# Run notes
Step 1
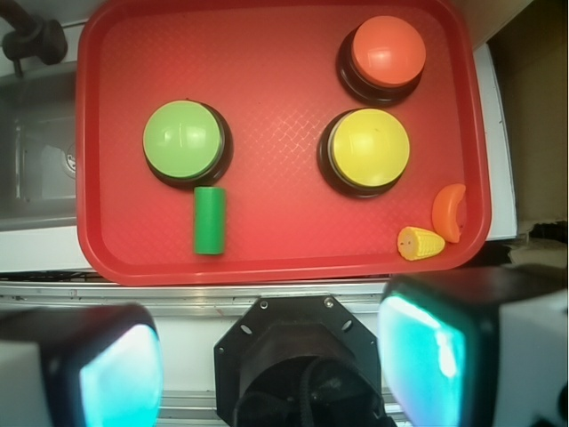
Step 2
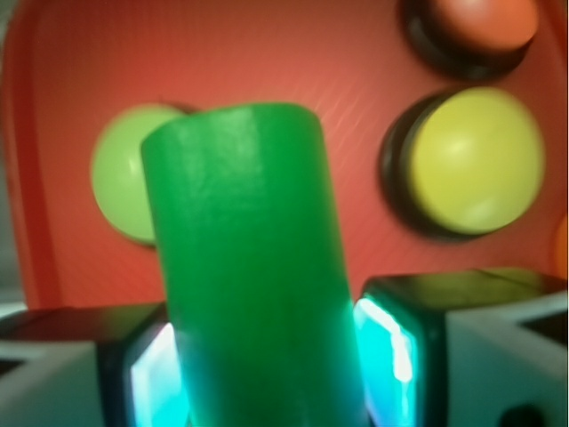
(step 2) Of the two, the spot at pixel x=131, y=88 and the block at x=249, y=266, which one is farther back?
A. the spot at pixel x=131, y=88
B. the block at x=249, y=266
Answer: A
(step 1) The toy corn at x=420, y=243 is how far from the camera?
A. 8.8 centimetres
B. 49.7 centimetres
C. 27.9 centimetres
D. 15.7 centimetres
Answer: C
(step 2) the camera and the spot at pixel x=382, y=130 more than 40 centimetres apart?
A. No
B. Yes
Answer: A
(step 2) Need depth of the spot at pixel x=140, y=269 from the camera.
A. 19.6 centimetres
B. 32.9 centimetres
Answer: A
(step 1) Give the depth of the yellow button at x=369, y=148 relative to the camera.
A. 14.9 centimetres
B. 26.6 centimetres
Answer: B
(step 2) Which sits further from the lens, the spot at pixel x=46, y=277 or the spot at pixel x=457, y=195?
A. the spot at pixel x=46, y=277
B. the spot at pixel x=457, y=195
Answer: A
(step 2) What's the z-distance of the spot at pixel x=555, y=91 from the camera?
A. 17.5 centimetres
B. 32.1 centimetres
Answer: A
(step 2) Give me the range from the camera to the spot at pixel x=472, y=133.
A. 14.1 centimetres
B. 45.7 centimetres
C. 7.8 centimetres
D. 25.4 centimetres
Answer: A
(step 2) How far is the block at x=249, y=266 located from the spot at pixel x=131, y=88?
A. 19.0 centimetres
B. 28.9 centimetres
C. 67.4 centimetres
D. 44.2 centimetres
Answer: A
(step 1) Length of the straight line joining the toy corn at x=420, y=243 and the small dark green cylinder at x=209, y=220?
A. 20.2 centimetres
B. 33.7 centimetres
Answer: A
